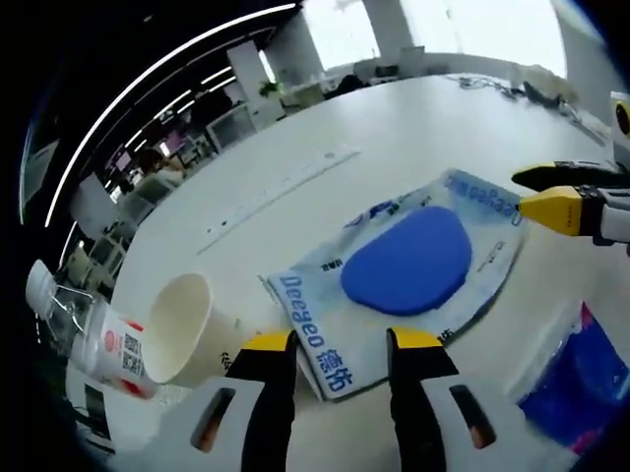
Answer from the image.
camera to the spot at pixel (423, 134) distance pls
About 29.9 cm from the camera.
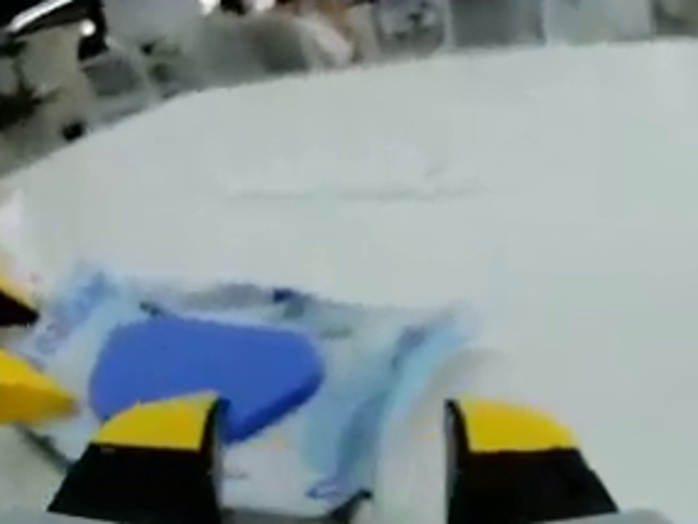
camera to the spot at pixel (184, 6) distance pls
About 471.3 cm from the camera.
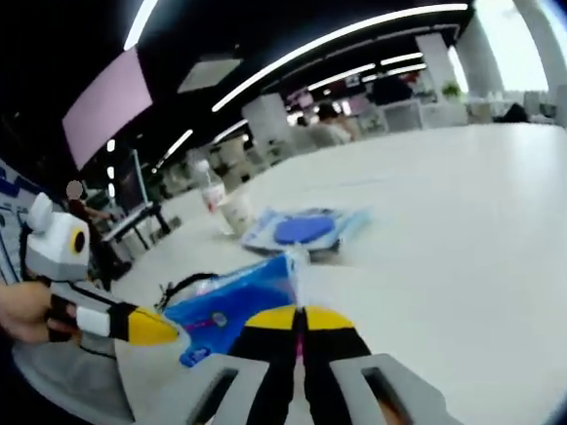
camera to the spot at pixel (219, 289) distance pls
About 15.9 cm from the camera.
